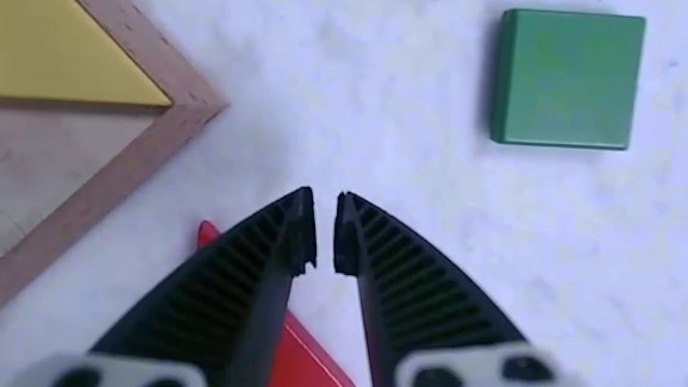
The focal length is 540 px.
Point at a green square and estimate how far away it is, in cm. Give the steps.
Pixel: (569, 77)
Edge pixels: (494, 73), (636, 85)
Size in pixels = √((636 - 494)² + (85 - 73)²) = 143 px
True size ≈ 3.5 cm
Distance from the camera = focal length × true size / size in pixels = 540 × 3.5 / 143 = 13.2 cm
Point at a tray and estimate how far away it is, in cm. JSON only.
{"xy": [104, 167], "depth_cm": 14.3}
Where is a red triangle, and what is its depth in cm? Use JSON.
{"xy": [311, 368], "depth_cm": 15.0}
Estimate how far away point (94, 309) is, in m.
0.153
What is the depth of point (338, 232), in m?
0.121
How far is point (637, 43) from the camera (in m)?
0.137
